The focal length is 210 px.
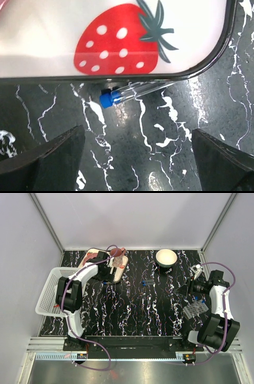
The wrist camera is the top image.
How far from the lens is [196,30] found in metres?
0.163

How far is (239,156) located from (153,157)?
143mm

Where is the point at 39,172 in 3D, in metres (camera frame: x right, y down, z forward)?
(-0.035, 0.030, 0.081)

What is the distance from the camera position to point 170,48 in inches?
6.82

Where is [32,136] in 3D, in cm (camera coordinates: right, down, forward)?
(-9.8, 4.3, 21.7)

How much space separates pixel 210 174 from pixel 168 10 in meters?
0.125

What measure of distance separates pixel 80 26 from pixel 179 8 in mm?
81

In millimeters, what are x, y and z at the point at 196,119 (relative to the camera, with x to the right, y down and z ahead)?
(71, 25, 203)

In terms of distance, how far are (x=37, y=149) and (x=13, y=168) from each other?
27 mm

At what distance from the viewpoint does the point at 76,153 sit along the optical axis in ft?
0.424

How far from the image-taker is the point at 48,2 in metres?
0.166

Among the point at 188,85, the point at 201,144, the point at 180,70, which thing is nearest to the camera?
the point at 201,144

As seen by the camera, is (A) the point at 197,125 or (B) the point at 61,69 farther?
(A) the point at 197,125

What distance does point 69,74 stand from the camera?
0.574 ft

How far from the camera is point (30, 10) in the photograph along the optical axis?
0.169 meters

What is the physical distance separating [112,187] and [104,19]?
0.607 feet

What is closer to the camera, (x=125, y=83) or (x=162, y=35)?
(x=162, y=35)

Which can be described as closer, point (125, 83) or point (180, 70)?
point (180, 70)

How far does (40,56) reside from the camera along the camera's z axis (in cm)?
18.0

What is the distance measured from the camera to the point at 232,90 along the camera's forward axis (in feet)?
0.623

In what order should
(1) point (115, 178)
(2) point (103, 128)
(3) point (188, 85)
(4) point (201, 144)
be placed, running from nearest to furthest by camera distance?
(4) point (201, 144) < (3) point (188, 85) < (2) point (103, 128) < (1) point (115, 178)

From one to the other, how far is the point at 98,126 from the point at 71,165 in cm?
9.2

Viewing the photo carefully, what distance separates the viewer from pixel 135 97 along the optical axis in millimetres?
196
